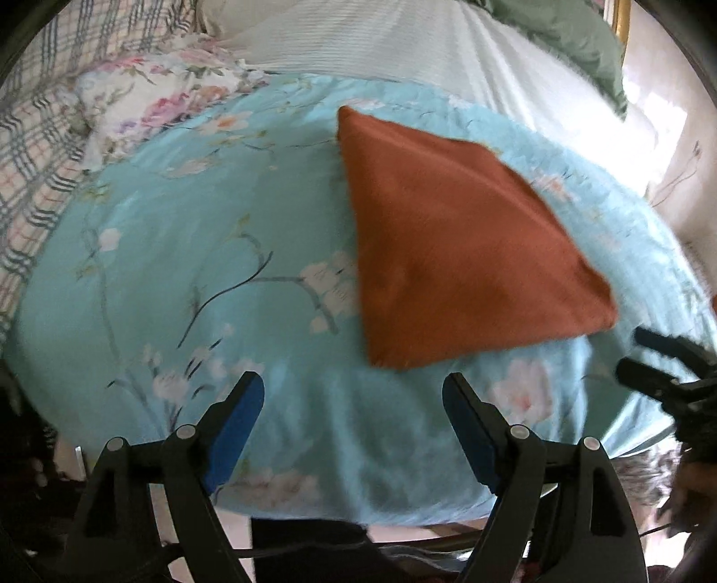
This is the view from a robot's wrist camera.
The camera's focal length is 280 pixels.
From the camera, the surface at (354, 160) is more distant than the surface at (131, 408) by 109 mm.
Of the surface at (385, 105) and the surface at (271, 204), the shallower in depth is the surface at (271, 204).
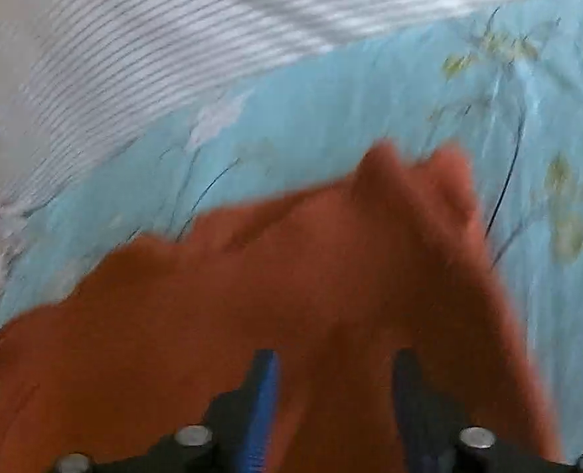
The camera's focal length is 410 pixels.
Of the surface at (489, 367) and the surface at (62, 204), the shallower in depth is the surface at (489, 367).
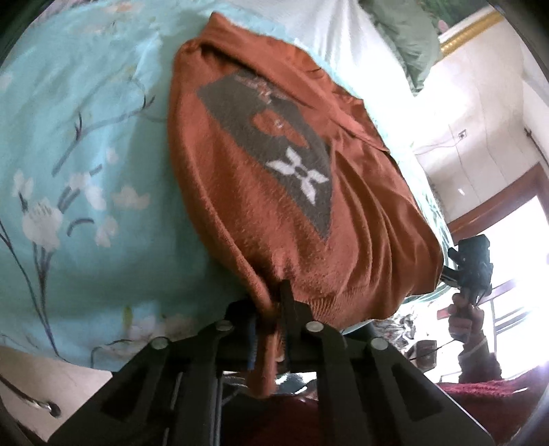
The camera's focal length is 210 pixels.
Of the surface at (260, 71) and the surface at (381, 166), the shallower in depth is the surface at (260, 71).
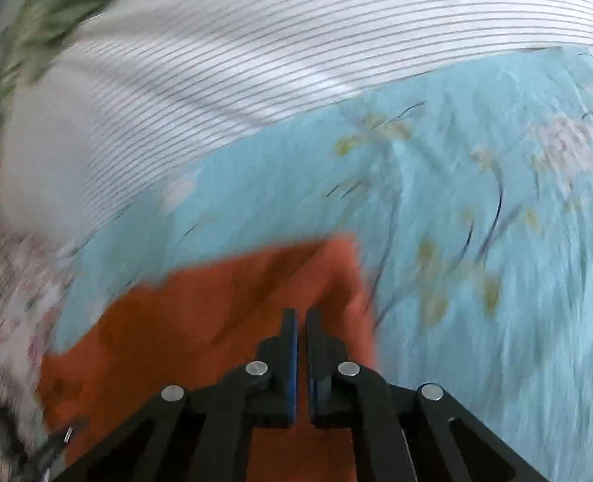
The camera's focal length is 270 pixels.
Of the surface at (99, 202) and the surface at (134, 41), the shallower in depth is the surface at (134, 41).
